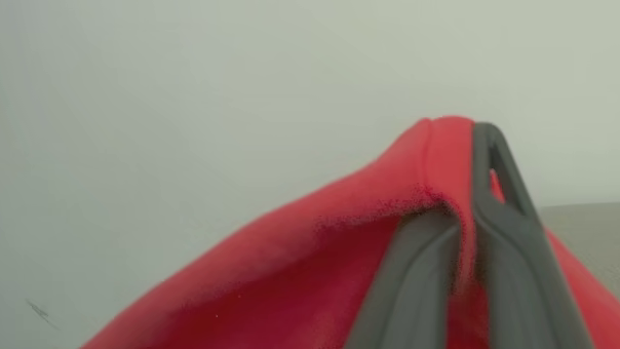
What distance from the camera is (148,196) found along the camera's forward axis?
663 mm

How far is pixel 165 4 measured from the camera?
560 mm

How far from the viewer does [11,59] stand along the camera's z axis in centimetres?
60.9

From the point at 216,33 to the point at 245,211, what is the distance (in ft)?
0.703

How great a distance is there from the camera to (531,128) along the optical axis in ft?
1.835

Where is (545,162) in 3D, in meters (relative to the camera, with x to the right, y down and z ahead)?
(0.282, -0.011, 0.575)

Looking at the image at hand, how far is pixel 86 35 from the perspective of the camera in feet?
1.924

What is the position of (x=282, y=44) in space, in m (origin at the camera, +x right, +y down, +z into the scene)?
(-0.027, -0.139, 0.561)

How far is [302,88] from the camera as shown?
1.900 ft

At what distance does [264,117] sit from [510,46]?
28.7cm

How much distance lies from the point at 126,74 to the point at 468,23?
37.0 centimetres

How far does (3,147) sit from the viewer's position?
65.6 centimetres

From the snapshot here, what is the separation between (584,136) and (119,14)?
529 millimetres

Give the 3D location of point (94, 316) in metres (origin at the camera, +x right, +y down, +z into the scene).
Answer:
(-0.261, 0.176, 0.748)

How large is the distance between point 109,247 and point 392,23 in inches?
17.23

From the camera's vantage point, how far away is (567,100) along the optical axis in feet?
1.763

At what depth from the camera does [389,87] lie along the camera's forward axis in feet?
1.849

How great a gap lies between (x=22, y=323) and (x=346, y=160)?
471mm
